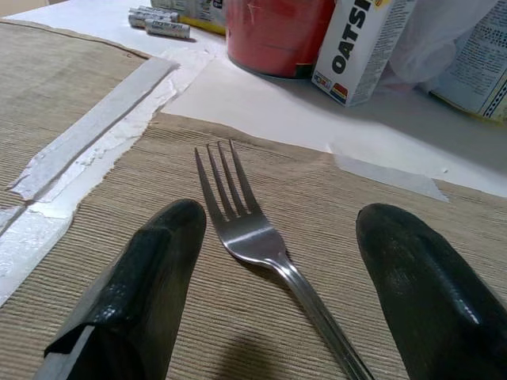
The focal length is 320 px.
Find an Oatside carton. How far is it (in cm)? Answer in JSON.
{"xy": [365, 29], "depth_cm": 23.1}
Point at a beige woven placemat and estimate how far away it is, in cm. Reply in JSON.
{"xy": [245, 330], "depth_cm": 11.3}
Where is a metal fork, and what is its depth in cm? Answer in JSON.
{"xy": [245, 231], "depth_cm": 14.6}
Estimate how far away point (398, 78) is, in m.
0.285
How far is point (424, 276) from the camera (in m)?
0.068
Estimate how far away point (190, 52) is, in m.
0.307
